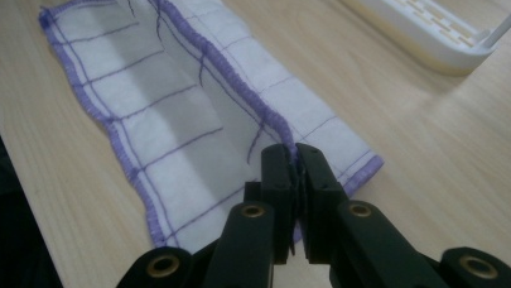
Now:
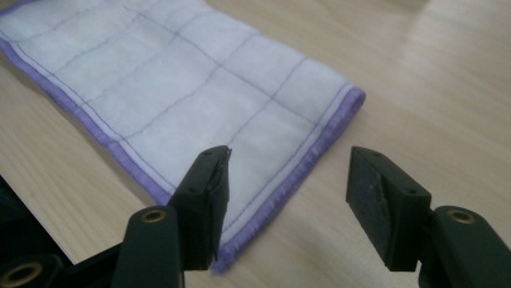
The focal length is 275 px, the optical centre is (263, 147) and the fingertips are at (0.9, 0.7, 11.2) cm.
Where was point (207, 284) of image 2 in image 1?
out of view
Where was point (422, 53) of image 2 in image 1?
[437, 140]
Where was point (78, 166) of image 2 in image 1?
[87, 174]
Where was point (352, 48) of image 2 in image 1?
[374, 117]
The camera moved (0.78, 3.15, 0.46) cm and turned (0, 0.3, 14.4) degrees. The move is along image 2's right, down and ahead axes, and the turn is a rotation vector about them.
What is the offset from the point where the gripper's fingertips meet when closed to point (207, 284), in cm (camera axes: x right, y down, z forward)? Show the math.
In image 1: out of view, so can't triangulate
Estimated depth ≈ 12.9 cm
Right of the camera = (x − centre x) × depth / focal length = (207 − 263) × 12.9 / 275 = -2.6 cm
Down from the camera = (y − centre y) × depth / focal length = (284 − 147) × 12.9 / 275 = 6.4 cm
Offset = (right, down, depth) − fingertips = (-2.6, 6.4, 12.9) − (0.9, 0.7, 11.2) = (-3.5, 5.7, 1.7) cm
Is that point where the fingertips would close? no
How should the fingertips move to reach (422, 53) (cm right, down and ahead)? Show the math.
In image 1: (437, 140)
Lens distortion: small
Without the rotation = (437, 140) rotated by (0, -0.3, -14.4) degrees = (428, 97)
Parallax in y = 97 − 53 = 44 px
Pixels from centre = 97 − 147 = -50 px
Depth = (focal length × move down − pixels from centre × move ahead) / parallax = (275 × 3.15 − (-50) × 0.46) / 44 = (866.25 − (-23)) / 44 = 889.25 / 44 = 20.2 cm
Right of the camera ≈ 11.8 cm
Down from the camera ≈ -7.0 cm
Offset = (right, down, depth) − fingertips = (11.8, -7.0, 20.2) − (0.9, 0.7, 11.2) = (10.9, -7.7, 9.0) cm
Is that point where the fingertips would close? no
